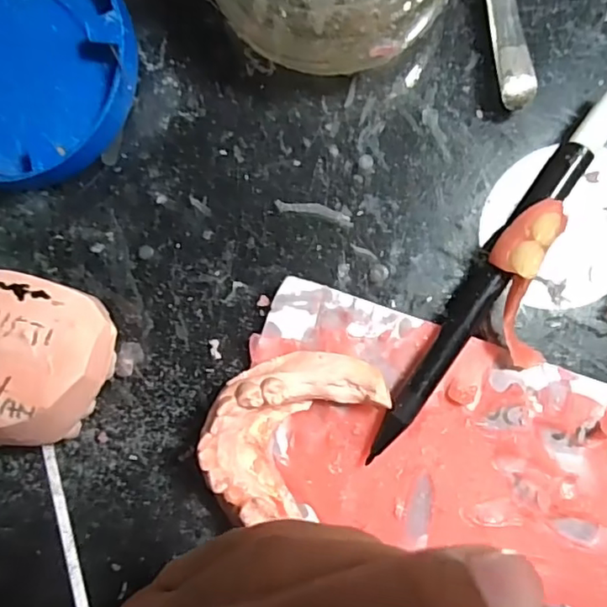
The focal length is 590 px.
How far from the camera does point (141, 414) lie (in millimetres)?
195

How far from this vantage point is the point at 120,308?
0.196 metres

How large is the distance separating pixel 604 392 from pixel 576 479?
0.095ft

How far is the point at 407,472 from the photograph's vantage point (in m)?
0.182

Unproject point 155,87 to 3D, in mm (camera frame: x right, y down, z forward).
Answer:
(-47, -68, 194)

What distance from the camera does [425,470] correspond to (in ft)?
0.594

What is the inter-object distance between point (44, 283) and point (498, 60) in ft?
0.496

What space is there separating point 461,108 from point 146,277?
0.376 feet

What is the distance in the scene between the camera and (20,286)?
0.567 feet

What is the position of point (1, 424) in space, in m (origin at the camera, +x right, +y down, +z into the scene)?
(-0.085, 0.035, 0.165)

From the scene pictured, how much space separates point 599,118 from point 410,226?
6.2cm

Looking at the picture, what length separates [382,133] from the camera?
191mm

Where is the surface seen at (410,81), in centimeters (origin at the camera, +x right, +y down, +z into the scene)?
(3.4, -6.9, 19.0)

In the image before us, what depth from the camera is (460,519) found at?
179 millimetres

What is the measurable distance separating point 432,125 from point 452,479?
0.370 feet

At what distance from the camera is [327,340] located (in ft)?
0.609

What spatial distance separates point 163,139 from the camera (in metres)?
0.194

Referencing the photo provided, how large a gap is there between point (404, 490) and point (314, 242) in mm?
84
